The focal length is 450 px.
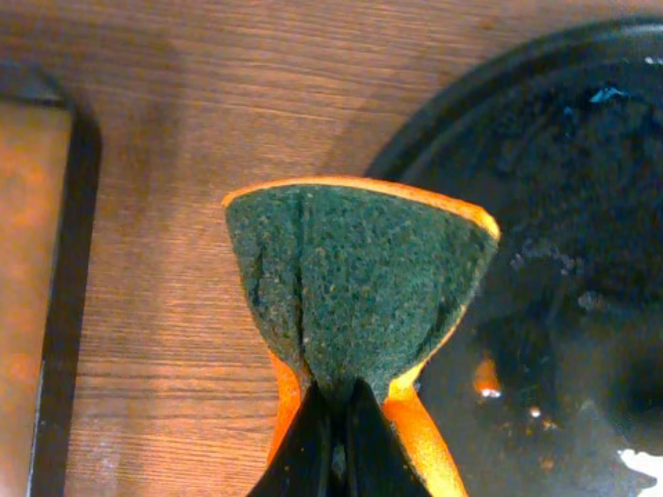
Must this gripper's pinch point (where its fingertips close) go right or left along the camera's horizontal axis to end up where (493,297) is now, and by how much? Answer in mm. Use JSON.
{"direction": "right", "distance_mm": 85}

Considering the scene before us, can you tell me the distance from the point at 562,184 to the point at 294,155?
0.146 metres

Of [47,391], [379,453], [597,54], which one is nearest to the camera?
[379,453]

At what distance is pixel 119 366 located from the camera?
0.776 ft

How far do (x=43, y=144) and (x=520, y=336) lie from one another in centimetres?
27.0

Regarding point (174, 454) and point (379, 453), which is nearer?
point (379, 453)

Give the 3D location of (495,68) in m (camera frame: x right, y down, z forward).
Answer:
(0.082, -0.090, 0.222)

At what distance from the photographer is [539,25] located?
24.6cm

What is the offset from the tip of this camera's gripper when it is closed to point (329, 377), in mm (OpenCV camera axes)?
(-2, -9, -8)

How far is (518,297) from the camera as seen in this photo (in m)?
0.237

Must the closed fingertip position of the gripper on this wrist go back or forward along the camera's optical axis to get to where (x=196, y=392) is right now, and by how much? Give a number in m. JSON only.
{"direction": "forward", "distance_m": 0.142}

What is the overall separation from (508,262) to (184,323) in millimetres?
175

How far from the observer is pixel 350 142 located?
0.795 feet

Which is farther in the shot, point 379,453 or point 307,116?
point 307,116

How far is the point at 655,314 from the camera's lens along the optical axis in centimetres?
23.8

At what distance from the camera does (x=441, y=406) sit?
235 mm

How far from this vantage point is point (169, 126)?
0.241 metres

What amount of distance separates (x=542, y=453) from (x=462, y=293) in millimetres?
195

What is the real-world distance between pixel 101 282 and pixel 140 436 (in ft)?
0.274

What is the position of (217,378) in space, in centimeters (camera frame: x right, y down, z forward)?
(-6.0, 6.9, 23.7)

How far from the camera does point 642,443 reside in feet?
0.776

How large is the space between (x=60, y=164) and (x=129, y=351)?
0.339ft

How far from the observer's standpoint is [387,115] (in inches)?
9.57

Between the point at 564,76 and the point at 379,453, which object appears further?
the point at 564,76

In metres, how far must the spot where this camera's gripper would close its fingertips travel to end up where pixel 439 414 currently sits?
0.160

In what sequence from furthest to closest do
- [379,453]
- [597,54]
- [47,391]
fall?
[597,54] > [47,391] > [379,453]

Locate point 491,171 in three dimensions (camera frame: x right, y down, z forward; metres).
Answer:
(0.085, -0.041, 0.238)
